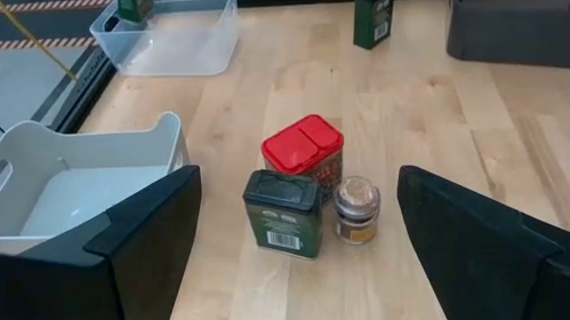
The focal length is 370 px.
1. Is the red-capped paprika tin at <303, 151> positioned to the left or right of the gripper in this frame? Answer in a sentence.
Relative to the end effector, the red-capped paprika tin at <303, 151> falls on the right.
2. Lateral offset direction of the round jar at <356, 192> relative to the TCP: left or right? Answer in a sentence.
With respect to the fingers, the round jar at <356, 192> is located on the right.
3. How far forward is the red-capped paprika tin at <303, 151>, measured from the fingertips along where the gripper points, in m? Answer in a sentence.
Projected onto the approach axis, the distance from the fingertips to the red-capped paprika tin at <303, 151> comes to 0.192 m.
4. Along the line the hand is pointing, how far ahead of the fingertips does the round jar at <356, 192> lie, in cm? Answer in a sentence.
For the fingertips to be even with the round jar at <356, 192>, the arm must advance 17.0 cm.
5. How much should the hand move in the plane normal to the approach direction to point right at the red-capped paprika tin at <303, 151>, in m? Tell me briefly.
Move 0.022 m to the right and 0.075 m down.
